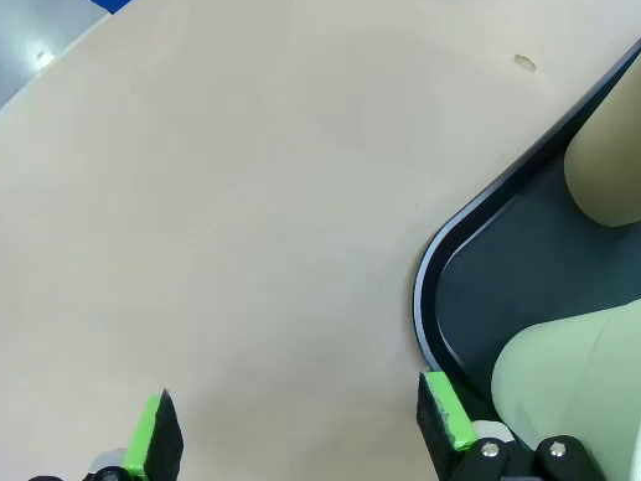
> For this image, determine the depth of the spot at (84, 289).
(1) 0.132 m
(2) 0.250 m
(2)
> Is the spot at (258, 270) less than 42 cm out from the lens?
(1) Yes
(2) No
(1)
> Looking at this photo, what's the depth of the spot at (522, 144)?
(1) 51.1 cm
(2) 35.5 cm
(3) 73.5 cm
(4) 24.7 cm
(4)
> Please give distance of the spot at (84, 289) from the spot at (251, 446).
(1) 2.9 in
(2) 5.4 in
(2)
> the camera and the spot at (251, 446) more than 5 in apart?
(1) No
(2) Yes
(2)
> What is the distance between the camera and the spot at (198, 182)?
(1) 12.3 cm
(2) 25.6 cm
(2)
